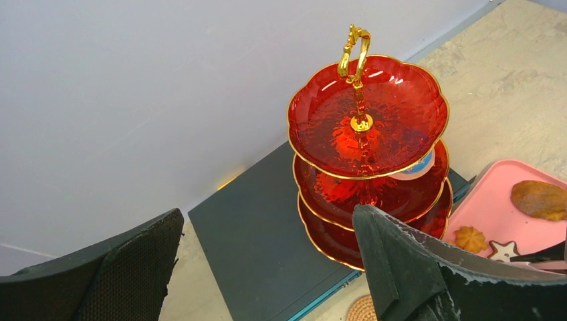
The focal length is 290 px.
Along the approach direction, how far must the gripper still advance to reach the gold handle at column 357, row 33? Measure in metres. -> 0.139 m
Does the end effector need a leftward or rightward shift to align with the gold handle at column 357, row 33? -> right
